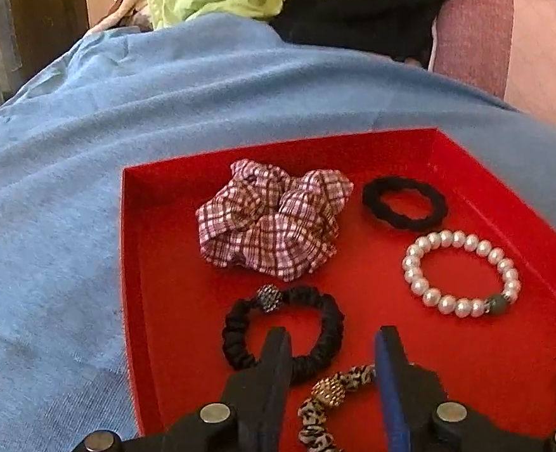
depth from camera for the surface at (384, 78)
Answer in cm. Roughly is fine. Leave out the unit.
43
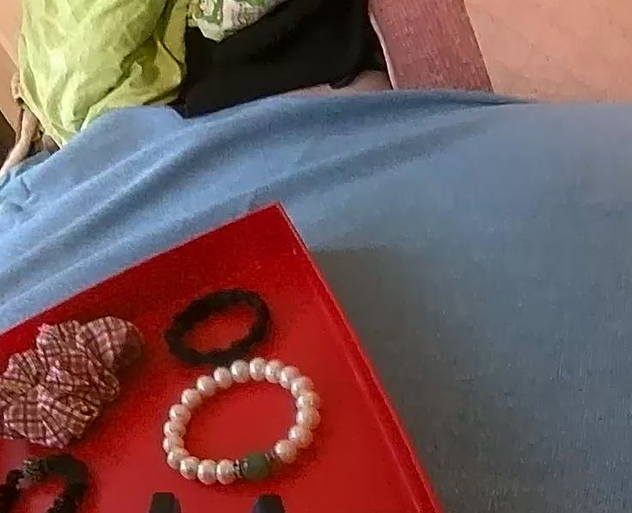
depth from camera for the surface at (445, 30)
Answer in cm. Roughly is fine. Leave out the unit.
45
